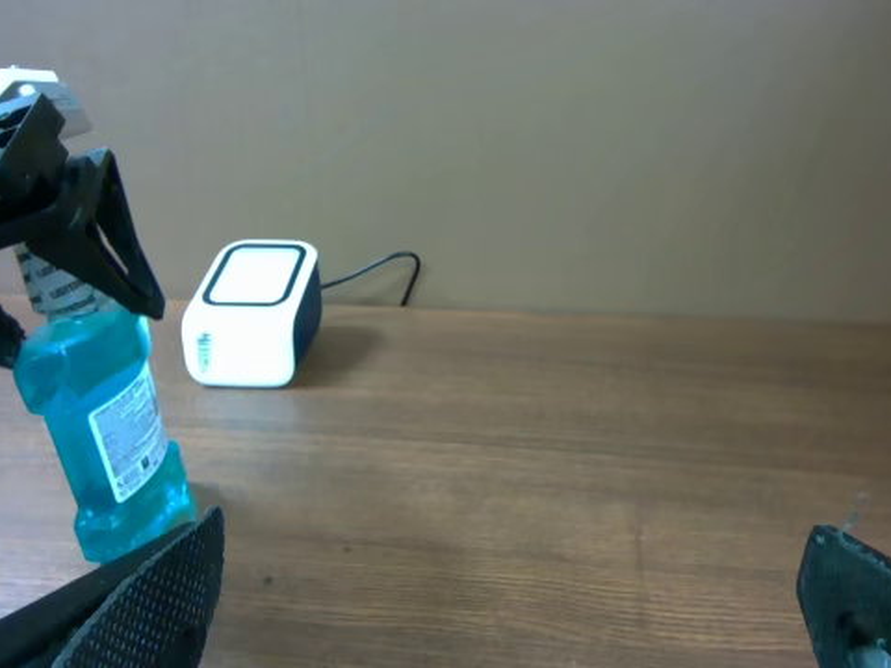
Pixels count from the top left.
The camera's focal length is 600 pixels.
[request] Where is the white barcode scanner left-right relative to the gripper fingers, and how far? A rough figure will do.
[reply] left: 202 mm
